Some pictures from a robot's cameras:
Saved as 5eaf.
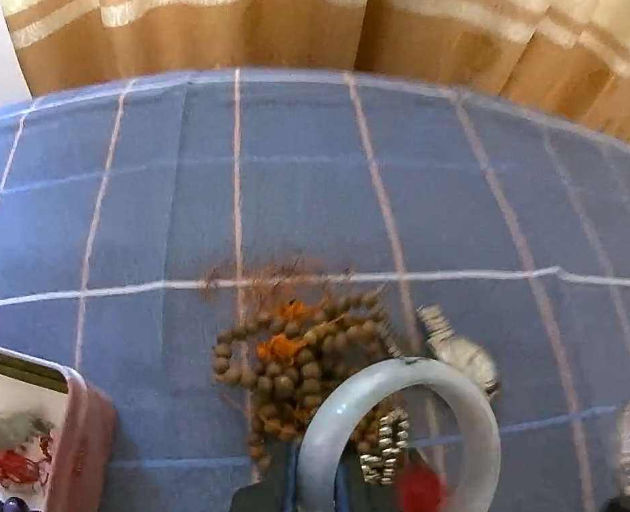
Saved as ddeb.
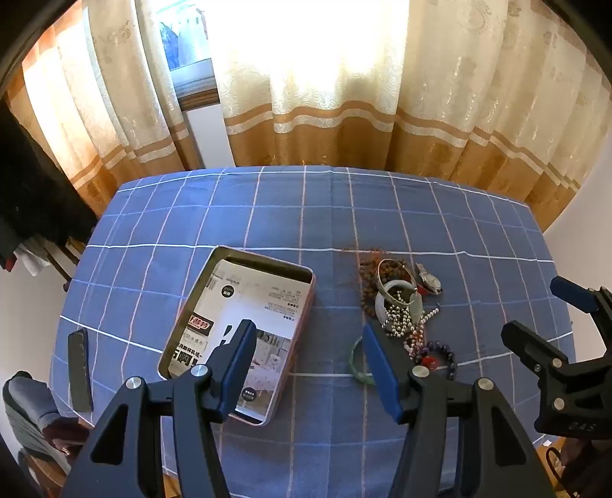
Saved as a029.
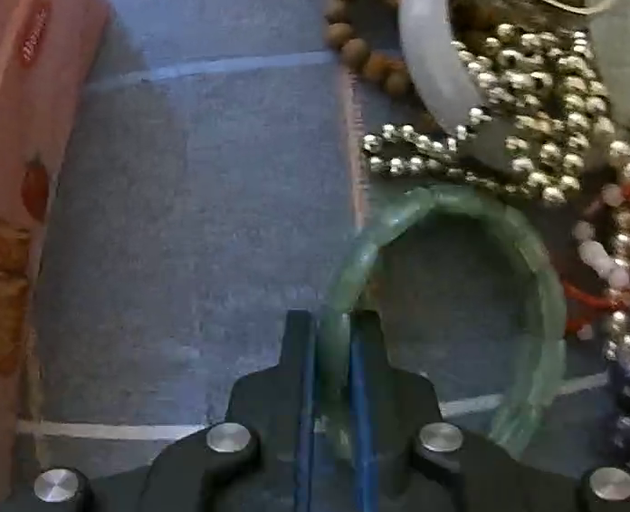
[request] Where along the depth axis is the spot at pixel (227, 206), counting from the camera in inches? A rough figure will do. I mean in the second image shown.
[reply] 16 inches
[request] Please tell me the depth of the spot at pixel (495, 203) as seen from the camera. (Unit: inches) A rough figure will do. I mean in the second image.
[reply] 17 inches
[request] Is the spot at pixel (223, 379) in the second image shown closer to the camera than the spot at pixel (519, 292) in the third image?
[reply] yep
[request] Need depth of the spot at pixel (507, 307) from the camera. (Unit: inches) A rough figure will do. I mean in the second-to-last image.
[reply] 12 inches
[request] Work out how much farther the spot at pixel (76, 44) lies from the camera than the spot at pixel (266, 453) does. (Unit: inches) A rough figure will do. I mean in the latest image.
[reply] 2 inches
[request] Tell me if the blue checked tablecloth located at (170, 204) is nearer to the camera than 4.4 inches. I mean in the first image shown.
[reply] nope
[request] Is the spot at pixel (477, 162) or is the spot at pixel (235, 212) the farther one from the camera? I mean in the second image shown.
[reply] the spot at pixel (477, 162)
